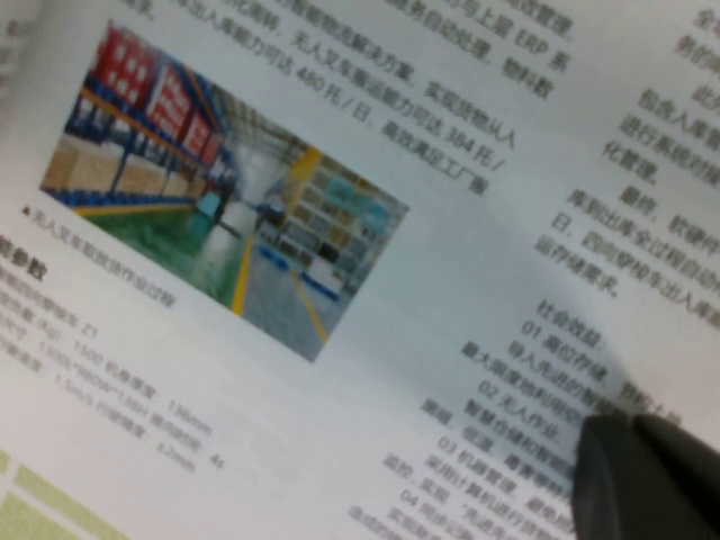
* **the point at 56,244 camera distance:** 5.4 inches.
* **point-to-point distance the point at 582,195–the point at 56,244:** 4.0 inches.
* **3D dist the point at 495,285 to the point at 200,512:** 3.1 inches.
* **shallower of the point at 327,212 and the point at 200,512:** The point at 327,212.
